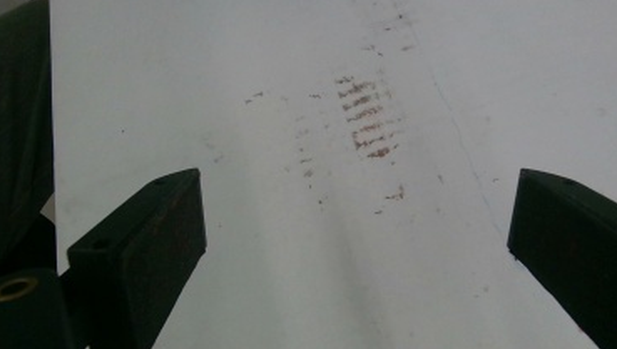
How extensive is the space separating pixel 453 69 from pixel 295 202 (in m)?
0.166

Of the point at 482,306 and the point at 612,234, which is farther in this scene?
the point at 482,306

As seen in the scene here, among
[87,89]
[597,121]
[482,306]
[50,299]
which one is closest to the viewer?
[50,299]

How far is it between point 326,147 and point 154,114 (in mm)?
138

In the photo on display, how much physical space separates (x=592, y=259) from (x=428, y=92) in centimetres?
23.0

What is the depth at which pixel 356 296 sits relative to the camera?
9.52 inches

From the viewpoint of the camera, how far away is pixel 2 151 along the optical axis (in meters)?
0.403

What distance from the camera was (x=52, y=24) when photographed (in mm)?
321

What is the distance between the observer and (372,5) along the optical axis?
0.307m

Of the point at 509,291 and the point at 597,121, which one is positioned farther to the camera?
the point at 597,121

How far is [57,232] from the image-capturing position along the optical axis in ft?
0.872

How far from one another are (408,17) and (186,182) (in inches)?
10.96

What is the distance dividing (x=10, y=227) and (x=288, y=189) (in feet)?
1.252

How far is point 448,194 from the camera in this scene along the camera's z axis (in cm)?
25.7

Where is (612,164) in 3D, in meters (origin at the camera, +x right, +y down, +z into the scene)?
(0.224, -0.007, 0.257)

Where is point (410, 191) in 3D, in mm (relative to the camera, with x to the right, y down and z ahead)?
(74, 12, 259)

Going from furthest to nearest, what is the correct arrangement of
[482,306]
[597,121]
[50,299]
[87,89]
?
[87,89] → [597,121] → [482,306] → [50,299]

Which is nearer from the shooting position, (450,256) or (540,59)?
(450,256)

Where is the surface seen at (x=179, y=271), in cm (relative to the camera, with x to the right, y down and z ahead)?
(-2.9, 2.2, 8.4)

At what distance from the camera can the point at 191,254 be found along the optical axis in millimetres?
90

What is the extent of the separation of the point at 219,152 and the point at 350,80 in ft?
0.381

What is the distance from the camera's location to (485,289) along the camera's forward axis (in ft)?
0.781

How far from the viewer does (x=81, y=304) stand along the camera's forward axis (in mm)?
64
